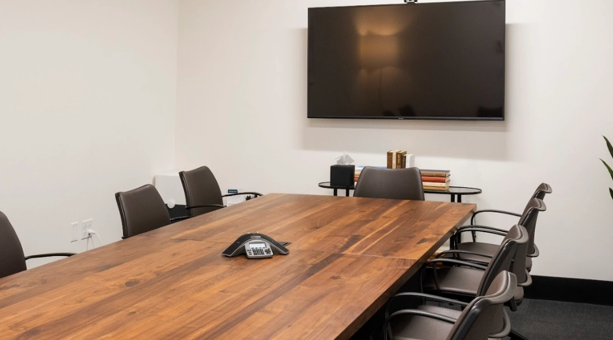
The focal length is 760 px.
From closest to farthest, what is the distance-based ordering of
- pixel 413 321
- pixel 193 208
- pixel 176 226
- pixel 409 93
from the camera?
pixel 413 321 → pixel 176 226 → pixel 193 208 → pixel 409 93

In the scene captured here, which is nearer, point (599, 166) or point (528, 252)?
point (528, 252)

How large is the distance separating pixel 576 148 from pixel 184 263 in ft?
11.4

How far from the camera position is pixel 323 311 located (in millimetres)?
2277

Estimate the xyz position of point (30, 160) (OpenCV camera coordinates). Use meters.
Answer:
(-1.80, -0.06, 4.86)

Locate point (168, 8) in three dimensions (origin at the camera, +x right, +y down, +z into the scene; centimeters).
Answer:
(-117, -137, 635)

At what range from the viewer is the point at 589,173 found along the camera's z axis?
5.37 m

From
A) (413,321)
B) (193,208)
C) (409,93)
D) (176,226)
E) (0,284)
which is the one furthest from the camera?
(409,93)

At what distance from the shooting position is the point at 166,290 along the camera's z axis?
250cm

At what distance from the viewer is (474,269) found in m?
4.05

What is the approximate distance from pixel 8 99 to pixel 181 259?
232 centimetres

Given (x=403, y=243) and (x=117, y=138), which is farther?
(x=117, y=138)

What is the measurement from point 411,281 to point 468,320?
1975 millimetres

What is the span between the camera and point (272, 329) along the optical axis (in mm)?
2109

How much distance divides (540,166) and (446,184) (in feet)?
2.21

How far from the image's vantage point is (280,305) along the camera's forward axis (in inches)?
92.2

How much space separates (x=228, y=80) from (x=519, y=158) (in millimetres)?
2441

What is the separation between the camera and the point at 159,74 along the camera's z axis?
247 inches

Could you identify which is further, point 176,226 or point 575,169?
point 575,169

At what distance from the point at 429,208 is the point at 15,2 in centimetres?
285

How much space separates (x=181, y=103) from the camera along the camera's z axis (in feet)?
21.5

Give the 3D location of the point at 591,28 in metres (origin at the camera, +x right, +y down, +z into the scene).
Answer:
(1.97, -0.98, 5.34)

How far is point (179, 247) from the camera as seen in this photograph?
10.6 ft
